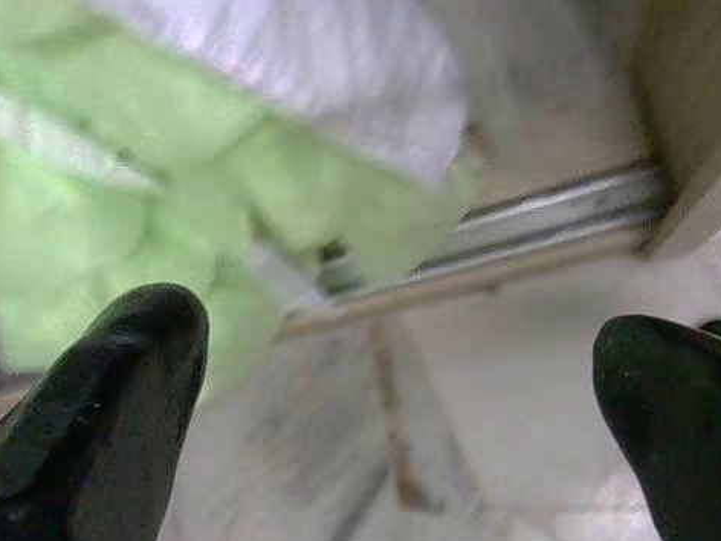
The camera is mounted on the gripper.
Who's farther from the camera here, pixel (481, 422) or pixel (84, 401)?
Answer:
Pixel (481, 422).
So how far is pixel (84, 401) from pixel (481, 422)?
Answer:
Around 65.6 centimetres.
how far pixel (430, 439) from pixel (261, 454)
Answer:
Around 20.8 centimetres.
